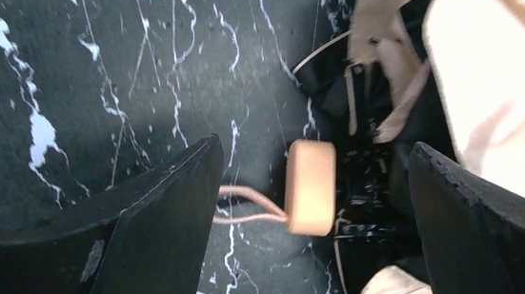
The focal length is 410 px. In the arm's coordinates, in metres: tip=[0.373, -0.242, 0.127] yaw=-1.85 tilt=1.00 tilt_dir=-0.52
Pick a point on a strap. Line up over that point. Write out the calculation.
Strap: pixel (237, 190)
Spot straight below the gripper: (250, 139)
Gap right in the picture ≈ -0.008 m
Gap up in the picture ≈ -0.030 m
Picture right, in the arm's axes = (cos(yaw), sin(yaw)) = (cos(-1.85), sin(-1.85)) = (-0.276, -0.961)
Picture up, in the arm's axes = (-sin(yaw), cos(yaw)) = (0.961, -0.276)
Move = gap right · picture right + gap up · picture up = -0.008 · (-0.276, -0.961) + (-0.030) · (0.961, -0.276) = (-0.027, 0.016) m
Target = tip + move = (0.373, -0.242) + (-0.027, 0.016) = (0.346, -0.226) m
Distance to move = √((-0.027)² + 0.016²) = 0.031 m
Lined up to begin with (within 0.02 m)? 0.031 ≥ 0.02, so no
